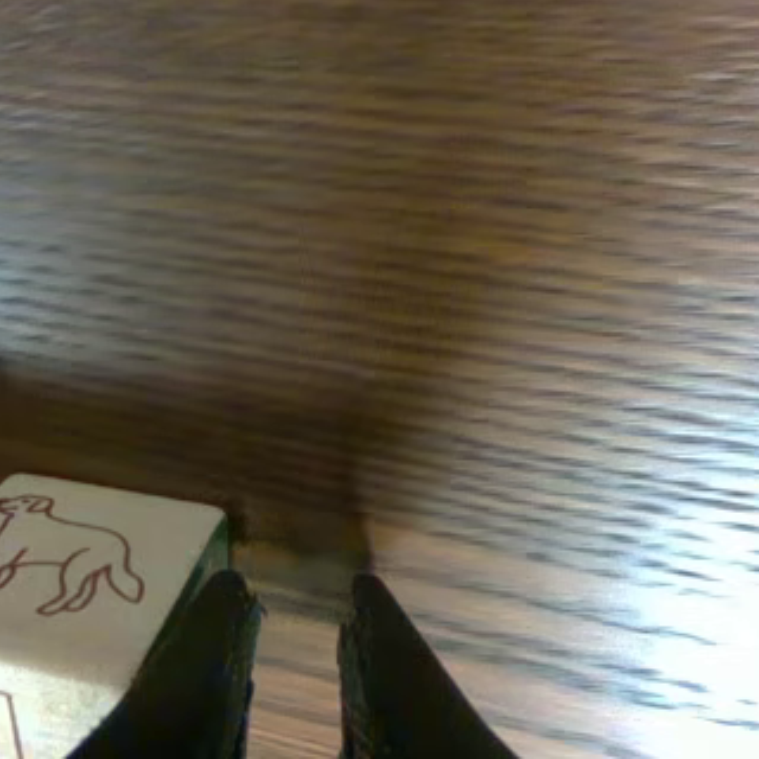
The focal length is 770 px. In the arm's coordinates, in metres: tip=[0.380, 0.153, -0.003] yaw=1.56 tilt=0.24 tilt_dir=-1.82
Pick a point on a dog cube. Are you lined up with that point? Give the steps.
Dog cube: at (10, 636)
Spot straight below the gripper: (299, 585)
Error right in the picture ≈ -0.024 m
Error up in the picture ≈ 0.009 m, after correcting for the viewing angle (in raw pixels, the point is below the landing spot)
Picture right, in the arm's axes = (cos(yaw), sin(yaw)) = (cos(1.56), sin(1.56)) = (0.011, 1.000)
Picture up, in the arm's axes = (-sin(yaw), cos(yaw)) = (-1.000, 0.011)
Move = error right × picture right + error up × picture up = -0.024 × (0.011, 1.000) + 0.009 × (-1.000, 0.011) = (-0.009, -0.024) m
Target = tip + move = (0.380, 0.153) + (-0.009, -0.024) = (0.371, 0.129) m
Length of the move = √((-0.009)² + (-0.024)²) = 0.026 m
Lined up (within 0.02 m)? 0.026 ≥ 0.02, so no
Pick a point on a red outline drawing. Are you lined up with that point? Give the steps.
Red outline drawing: at (96, 546)
Spot straight below the gripper: (299, 585)
Error right in the picture ≈ -0.022 m
Error up in the picture ≈ 0.010 m
Picture right, in the arm's axes = (cos(yaw), sin(yaw)) = (cos(1.56), sin(1.56)) = (0.011, 1.000)
Picture up, in the arm's axes = (-sin(yaw), cos(yaw)) = (-1.000, 0.011)
Move = error right × picture right + error up × picture up = -0.022 × (0.011, 1.000) + 0.010 × (-1.000, 0.011) = (-0.010, -0.022) m
Target = tip + move = (0.380, 0.153) + (-0.010, -0.022) = (0.370, 0.131) m
Length of the move = √((-0.010)² + (-0.022)²) = 0.024 m
Lined up (within 0.02 m)? 0.024 ≥ 0.02, so no
